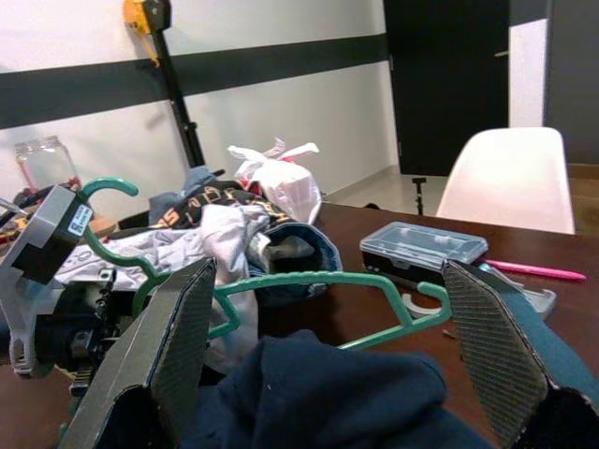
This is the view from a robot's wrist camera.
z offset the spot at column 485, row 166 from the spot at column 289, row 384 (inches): 32.7
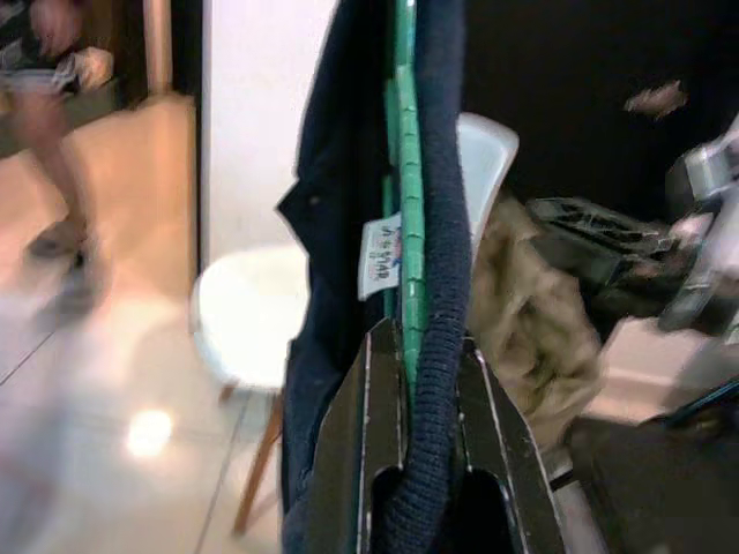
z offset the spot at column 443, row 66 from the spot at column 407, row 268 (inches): 1.3
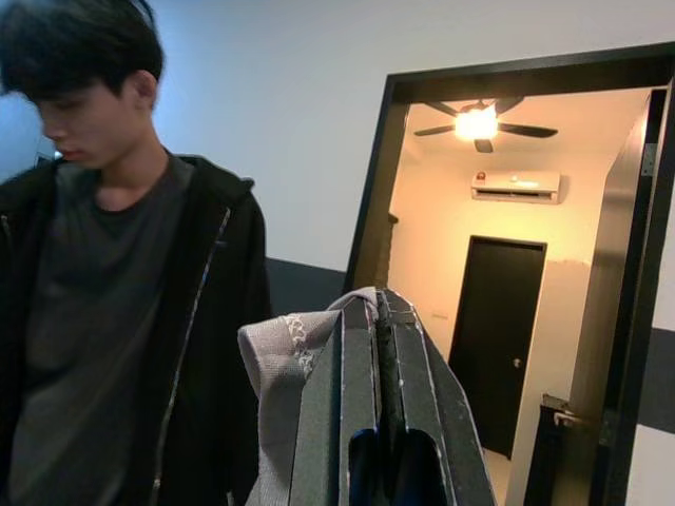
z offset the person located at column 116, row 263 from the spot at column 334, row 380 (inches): 22.4
